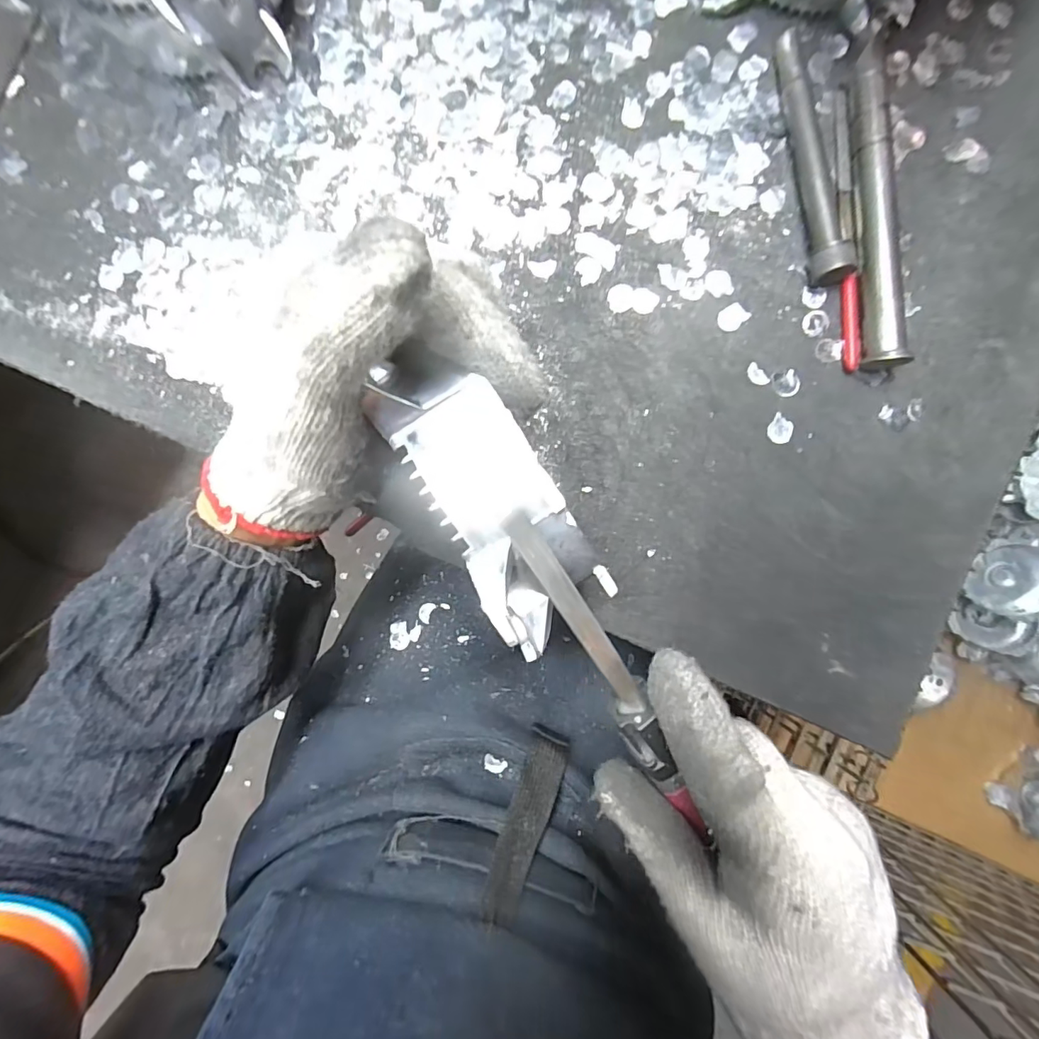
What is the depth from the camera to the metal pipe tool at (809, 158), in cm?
29.6
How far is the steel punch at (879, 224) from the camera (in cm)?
29.4
